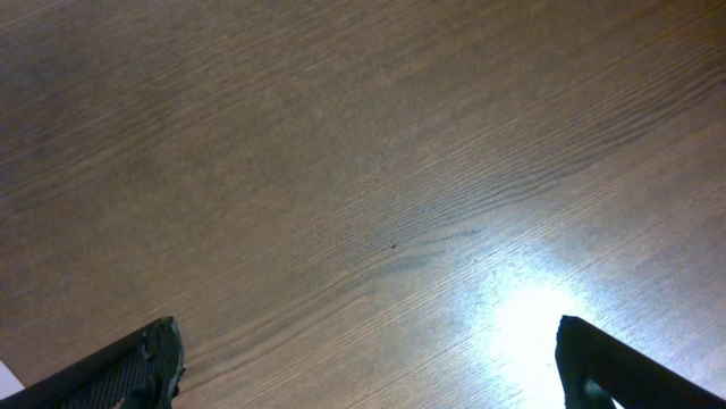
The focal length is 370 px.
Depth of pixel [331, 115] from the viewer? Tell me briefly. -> The camera's distance to pixel [331, 115] comes out to 268 millimetres.
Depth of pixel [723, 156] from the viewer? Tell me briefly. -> The camera's distance to pixel [723, 156] comes out to 318 millimetres.
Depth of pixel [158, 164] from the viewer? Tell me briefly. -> The camera's distance to pixel [158, 164] comes out to 253 millimetres.
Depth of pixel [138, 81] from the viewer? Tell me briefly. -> The camera's distance to pixel [138, 81] comes out to 248 millimetres.
